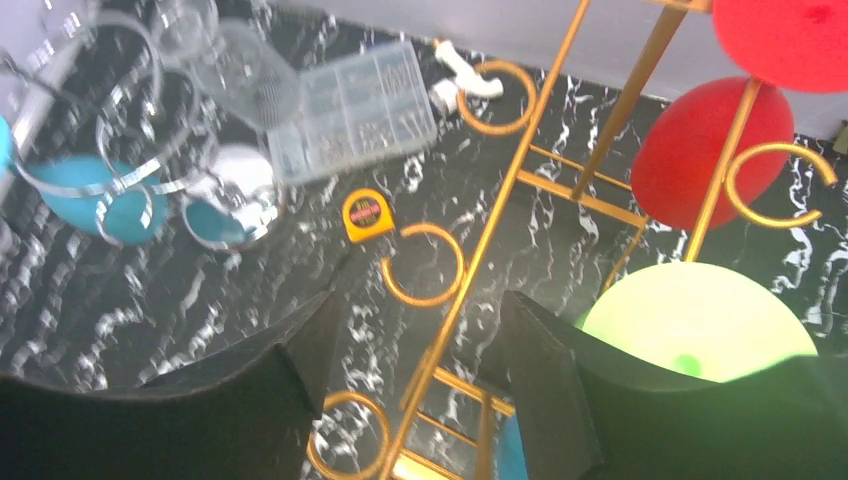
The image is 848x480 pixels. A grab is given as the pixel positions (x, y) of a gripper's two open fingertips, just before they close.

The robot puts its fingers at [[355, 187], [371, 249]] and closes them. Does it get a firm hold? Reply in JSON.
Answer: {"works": true}

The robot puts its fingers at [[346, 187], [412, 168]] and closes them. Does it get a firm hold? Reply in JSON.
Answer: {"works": false, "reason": "misses"}

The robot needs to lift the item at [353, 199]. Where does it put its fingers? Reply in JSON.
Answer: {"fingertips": [[340, 225], [398, 206]]}

